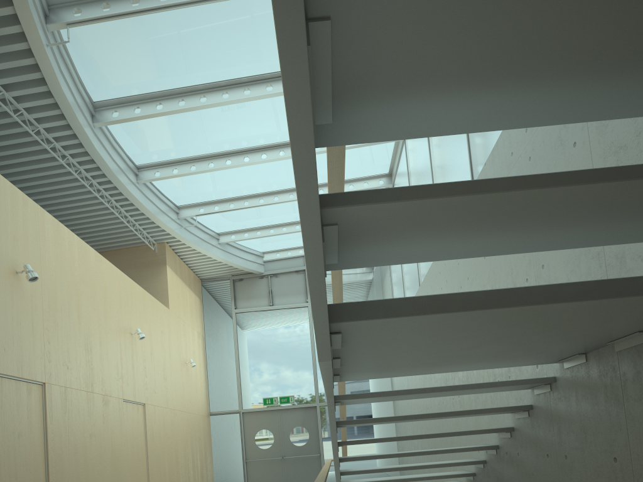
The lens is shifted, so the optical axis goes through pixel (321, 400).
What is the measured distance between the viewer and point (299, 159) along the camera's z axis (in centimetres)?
111

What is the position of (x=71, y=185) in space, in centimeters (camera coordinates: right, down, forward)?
(-384, -331, 821)

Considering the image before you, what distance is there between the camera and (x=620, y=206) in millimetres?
1471

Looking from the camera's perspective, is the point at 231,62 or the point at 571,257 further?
the point at 231,62

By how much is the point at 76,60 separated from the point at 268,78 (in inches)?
93.1

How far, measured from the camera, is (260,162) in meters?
8.91

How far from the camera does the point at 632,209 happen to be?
1495 millimetres

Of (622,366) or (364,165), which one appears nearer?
(622,366)

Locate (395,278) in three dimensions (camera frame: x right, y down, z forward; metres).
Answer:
(1.59, -2.62, 11.47)

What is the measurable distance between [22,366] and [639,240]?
561cm

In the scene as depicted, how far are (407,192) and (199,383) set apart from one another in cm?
1197

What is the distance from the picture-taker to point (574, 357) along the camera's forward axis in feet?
10.7

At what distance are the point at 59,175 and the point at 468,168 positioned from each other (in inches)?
238

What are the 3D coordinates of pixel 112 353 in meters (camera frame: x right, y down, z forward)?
(-3.08, -0.69, 7.84)

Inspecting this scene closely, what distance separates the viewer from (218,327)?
1390 centimetres

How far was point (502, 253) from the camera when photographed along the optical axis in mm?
1780

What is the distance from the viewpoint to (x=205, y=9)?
5873 mm

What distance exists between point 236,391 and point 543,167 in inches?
431

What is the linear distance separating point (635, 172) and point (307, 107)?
2.82ft

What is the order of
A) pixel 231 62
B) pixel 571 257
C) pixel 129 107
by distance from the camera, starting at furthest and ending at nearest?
pixel 129 107 > pixel 231 62 > pixel 571 257

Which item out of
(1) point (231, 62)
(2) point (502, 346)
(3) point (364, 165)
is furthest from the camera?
(3) point (364, 165)

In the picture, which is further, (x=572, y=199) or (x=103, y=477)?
(x=103, y=477)

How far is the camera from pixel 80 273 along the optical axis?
7026 millimetres
